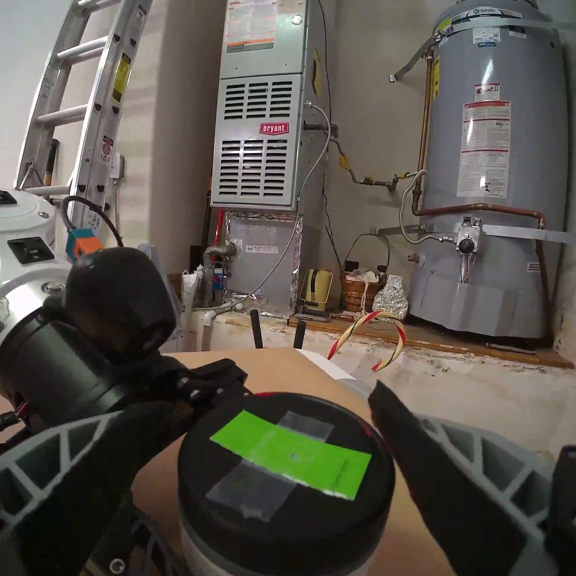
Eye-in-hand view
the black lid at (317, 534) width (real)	0.063 m
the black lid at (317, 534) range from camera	0.076 m
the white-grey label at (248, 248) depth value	1.481 m
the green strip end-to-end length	0.048 m
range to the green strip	0.096 m
